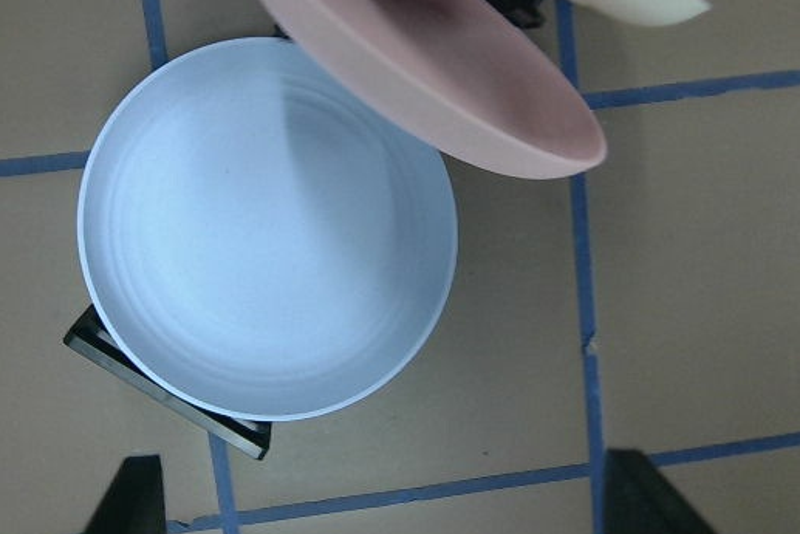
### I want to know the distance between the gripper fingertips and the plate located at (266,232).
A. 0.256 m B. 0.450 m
A. 0.256 m

